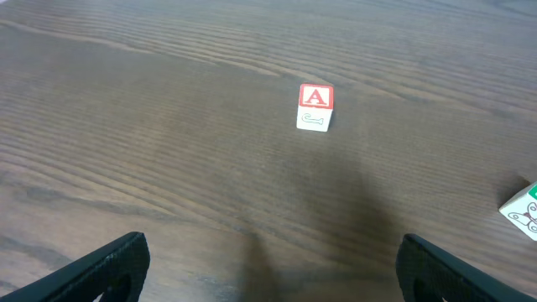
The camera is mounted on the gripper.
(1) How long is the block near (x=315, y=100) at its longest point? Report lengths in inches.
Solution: 1.6 in
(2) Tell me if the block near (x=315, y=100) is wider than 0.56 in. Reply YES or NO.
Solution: YES
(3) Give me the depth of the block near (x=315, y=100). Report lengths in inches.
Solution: 9.4 in
